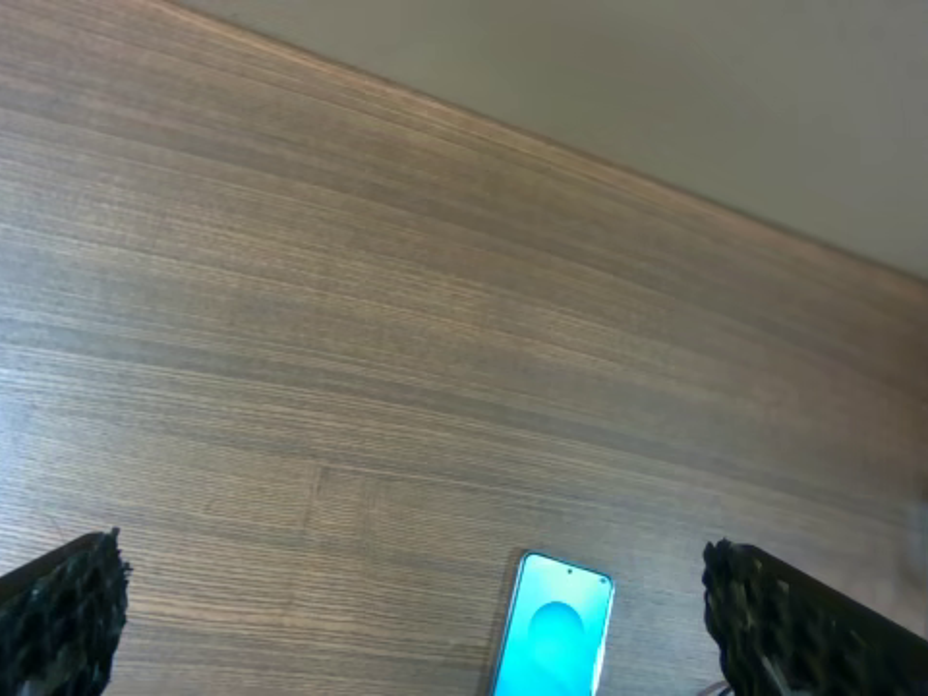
Find the distance between the phone located at (550, 664) and the camera. [millimetres]
=> Approximately 400 mm.
How far should the hand move laterally to line up with the phone located at (550, 664)? [millimetres]
=> Right by 78 mm.
